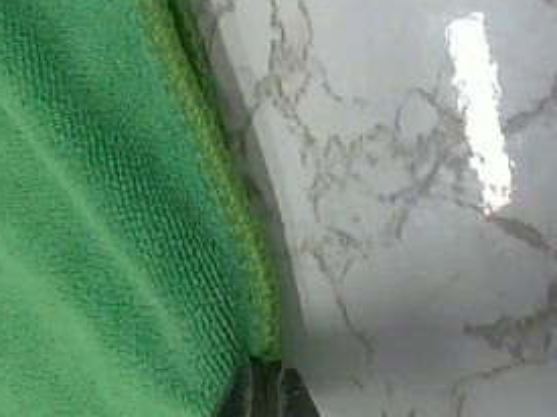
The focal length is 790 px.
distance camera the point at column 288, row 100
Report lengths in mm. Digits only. 136
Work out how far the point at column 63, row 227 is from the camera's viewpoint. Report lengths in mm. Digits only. 165
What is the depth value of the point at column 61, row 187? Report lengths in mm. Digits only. 161
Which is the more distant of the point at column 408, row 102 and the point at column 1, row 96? point at column 1, row 96
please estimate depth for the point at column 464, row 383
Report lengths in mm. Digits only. 131
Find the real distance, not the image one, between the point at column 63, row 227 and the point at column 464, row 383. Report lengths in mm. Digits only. 87
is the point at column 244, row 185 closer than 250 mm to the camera yes
